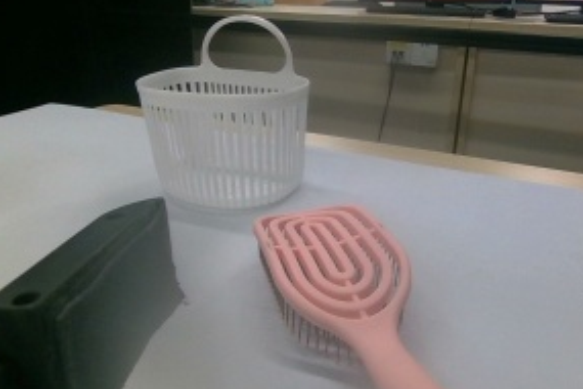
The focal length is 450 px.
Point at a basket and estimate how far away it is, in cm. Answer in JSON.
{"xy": [226, 134], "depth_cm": 32.5}
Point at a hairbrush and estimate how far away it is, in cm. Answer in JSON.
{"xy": [344, 279], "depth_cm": 22.4}
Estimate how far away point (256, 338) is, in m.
0.228
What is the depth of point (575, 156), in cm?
145.6
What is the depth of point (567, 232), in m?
0.324
